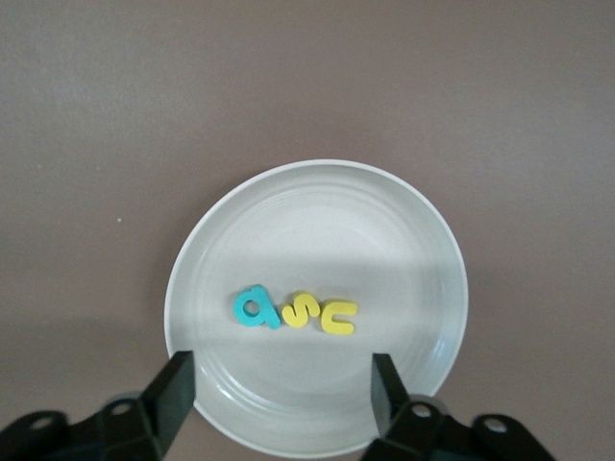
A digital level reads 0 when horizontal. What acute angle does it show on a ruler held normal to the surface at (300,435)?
61°
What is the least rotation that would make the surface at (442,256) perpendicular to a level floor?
48°
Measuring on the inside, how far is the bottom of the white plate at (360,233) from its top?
0.021 metres
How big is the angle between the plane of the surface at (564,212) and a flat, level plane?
0°
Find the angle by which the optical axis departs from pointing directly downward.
12°
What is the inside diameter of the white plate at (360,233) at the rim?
0.191 metres
